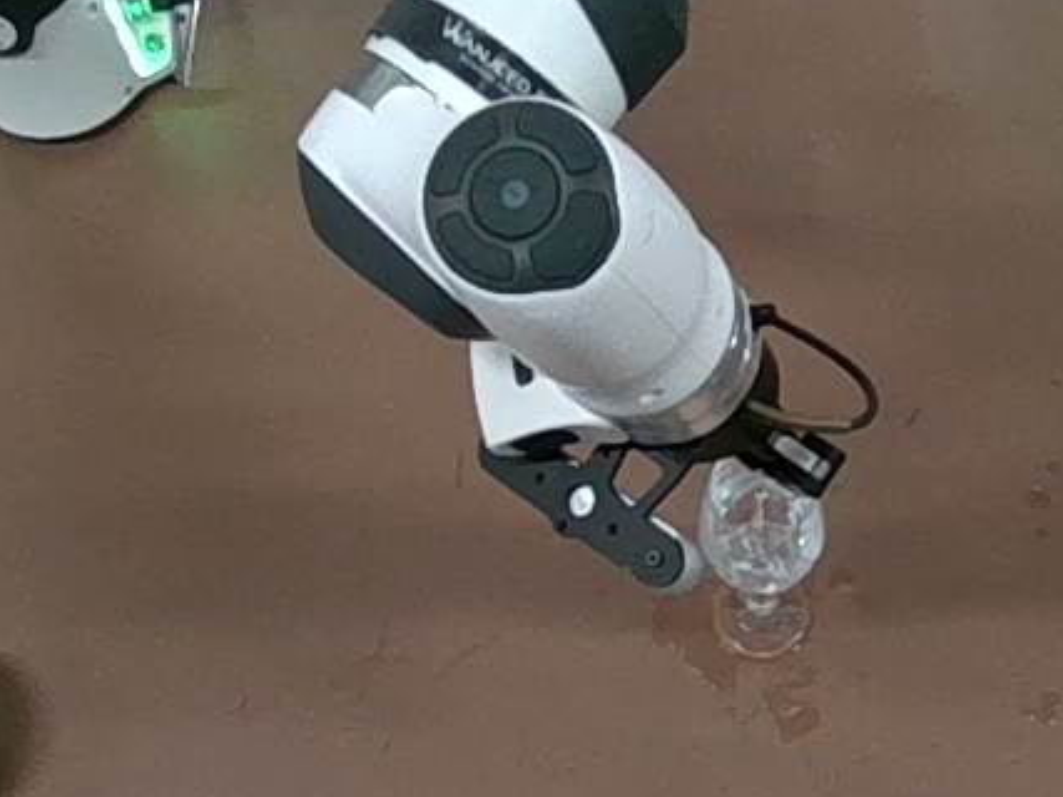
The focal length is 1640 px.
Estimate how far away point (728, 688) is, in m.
1.126
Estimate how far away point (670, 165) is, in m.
1.260
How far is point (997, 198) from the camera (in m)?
1.266
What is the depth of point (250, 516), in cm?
118.0
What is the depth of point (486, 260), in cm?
56.1
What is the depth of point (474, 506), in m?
1.182
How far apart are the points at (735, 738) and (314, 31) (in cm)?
69.3
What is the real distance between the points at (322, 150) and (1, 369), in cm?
71.8
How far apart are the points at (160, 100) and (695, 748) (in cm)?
68.5
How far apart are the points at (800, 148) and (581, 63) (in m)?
0.681
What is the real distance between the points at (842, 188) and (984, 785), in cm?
47.6
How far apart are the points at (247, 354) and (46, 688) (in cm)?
28.6
